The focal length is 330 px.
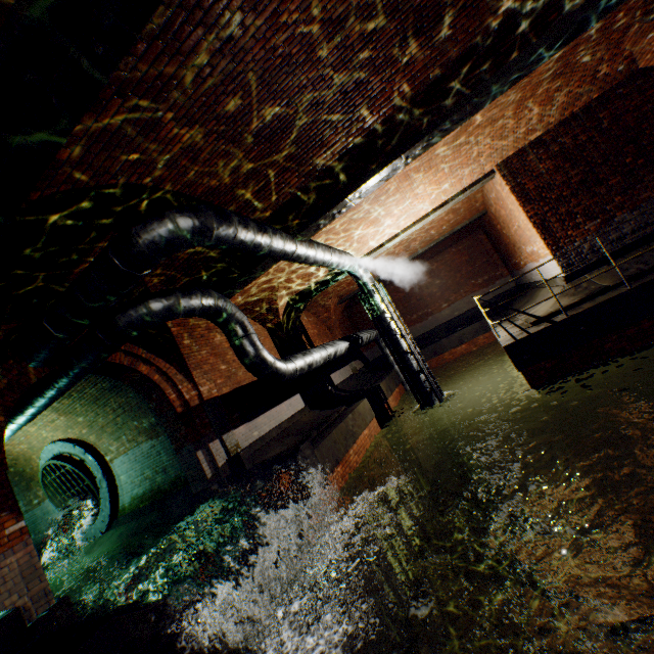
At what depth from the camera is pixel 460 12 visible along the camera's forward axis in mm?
4223

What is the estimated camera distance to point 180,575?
4.60 meters

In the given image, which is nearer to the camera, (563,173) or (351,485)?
(351,485)

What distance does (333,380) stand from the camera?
50.3 ft

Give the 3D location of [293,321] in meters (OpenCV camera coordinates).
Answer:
(-1.37, -0.23, 13.48)

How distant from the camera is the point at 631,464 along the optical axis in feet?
23.6

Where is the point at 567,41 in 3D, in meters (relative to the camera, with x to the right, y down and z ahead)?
(3.85, -4.57, 5.23)

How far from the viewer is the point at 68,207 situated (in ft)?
12.5

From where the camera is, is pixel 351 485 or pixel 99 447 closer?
pixel 351 485

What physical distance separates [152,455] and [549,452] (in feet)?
42.3

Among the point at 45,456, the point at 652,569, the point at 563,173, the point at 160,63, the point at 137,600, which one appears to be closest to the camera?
the point at 160,63

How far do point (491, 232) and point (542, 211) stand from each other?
7.42 m

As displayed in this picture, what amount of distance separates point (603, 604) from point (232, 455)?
830cm

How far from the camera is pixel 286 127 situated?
462 cm

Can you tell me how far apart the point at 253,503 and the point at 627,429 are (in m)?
8.14

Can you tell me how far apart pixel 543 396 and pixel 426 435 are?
8.22 meters

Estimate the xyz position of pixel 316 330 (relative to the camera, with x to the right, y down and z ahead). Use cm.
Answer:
(-54, 18, 1644)

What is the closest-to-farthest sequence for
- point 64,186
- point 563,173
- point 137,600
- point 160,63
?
point 160,63 < point 64,186 < point 137,600 < point 563,173

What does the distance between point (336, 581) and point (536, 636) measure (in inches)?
164

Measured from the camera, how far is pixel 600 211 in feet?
28.8

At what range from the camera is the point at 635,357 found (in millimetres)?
6625

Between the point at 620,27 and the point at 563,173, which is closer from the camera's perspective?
the point at 620,27

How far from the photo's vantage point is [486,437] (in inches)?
627
